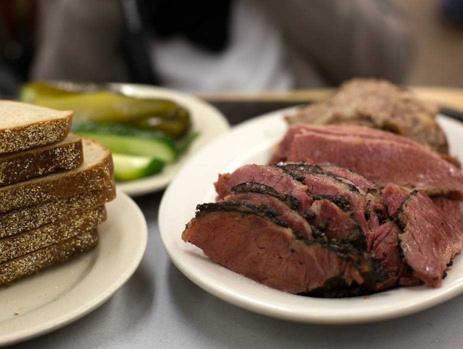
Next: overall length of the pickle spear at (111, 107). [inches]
4.9 in.
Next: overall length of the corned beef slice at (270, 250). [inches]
3.7 in.
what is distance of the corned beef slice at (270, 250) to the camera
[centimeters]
35.7 cm.
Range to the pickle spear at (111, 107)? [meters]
0.546 m.
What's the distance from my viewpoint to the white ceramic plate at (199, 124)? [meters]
0.559 m.
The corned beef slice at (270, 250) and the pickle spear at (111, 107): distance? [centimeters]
23.2 cm.
